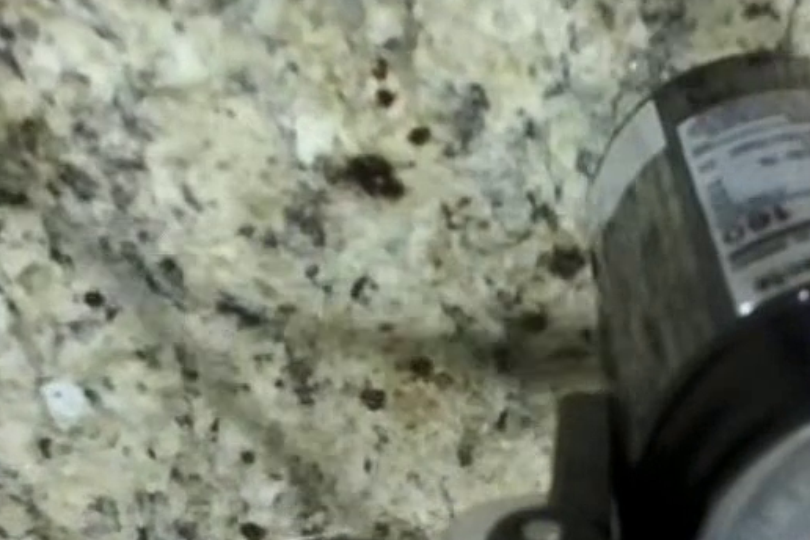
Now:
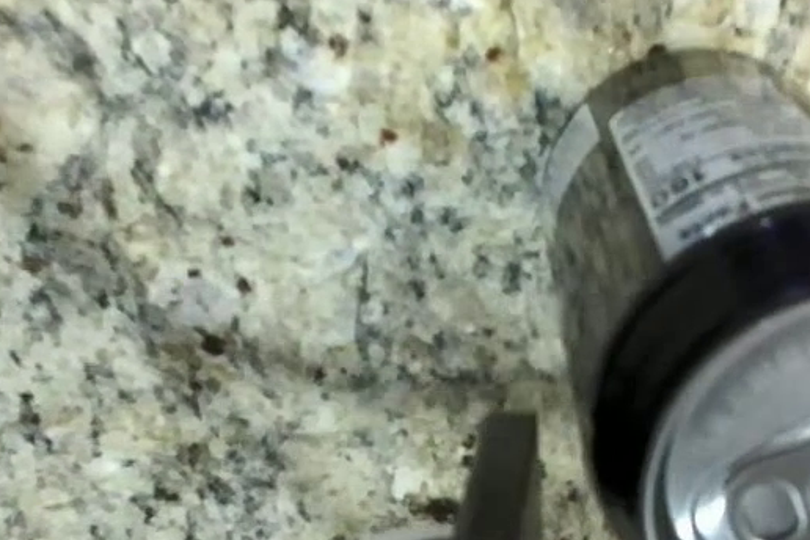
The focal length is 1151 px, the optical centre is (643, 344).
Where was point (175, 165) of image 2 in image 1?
out of view
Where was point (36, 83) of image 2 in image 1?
out of view
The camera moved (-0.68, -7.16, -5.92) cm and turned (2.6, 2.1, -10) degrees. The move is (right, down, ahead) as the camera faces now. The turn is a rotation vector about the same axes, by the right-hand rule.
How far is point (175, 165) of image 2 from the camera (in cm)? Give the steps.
In image 1: out of view, so can't triangulate
Depth ~ 23.2 cm
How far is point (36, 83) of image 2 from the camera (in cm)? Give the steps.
In image 1: out of view, so can't triangulate
Depth ~ 22.3 cm
